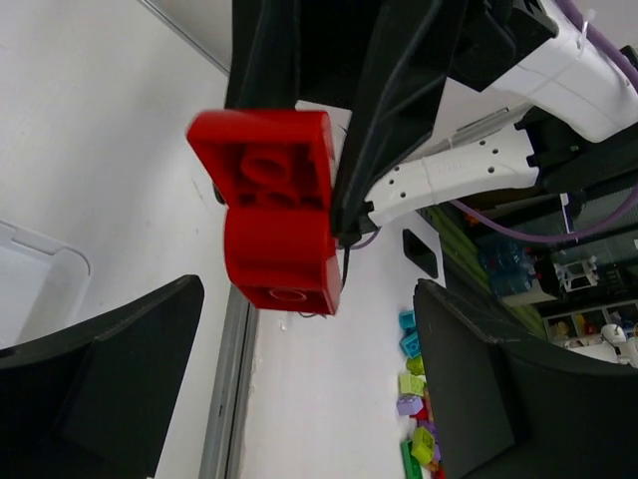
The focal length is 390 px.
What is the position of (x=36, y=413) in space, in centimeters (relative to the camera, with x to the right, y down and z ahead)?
(-4.7, 2.9, 6.5)

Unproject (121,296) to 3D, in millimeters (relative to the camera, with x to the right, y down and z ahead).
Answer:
(-188, 51, 369)

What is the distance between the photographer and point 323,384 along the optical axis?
53.6 centimetres

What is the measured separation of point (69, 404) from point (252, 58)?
105mm

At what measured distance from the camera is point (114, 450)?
0.292 ft

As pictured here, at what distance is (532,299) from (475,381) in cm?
473.6

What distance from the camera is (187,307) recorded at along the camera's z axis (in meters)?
0.135

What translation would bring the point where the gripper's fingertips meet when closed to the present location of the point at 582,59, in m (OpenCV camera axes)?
(0.202, -0.153, 0.138)

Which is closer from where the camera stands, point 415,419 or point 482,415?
point 482,415

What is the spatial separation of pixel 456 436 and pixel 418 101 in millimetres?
120

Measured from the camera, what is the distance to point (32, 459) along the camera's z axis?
0.068 meters

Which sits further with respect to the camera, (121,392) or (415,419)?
(415,419)

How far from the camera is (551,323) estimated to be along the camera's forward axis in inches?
206.74

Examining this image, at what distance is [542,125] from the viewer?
420mm

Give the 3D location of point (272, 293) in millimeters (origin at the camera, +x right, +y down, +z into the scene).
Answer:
(-16, 17, 133)

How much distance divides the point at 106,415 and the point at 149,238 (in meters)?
0.355

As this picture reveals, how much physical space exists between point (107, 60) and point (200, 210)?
0.198 metres

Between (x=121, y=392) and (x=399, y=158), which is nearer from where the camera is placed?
(x=121, y=392)

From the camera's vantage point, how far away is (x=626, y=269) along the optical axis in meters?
4.332

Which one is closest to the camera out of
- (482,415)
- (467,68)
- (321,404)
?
(482,415)

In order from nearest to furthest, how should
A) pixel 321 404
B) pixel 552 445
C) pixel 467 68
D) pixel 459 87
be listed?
pixel 552 445, pixel 467 68, pixel 321 404, pixel 459 87

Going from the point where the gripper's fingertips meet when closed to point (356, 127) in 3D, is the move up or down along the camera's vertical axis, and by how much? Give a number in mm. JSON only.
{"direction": "up", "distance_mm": 51}

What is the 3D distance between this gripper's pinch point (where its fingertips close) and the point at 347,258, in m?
0.488

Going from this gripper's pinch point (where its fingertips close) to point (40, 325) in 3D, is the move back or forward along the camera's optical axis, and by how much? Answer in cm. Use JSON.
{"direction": "forward", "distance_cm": 16.0}

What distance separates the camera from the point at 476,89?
26.0 centimetres

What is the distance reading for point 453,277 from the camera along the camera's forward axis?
3.406m

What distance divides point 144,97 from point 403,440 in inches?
24.97
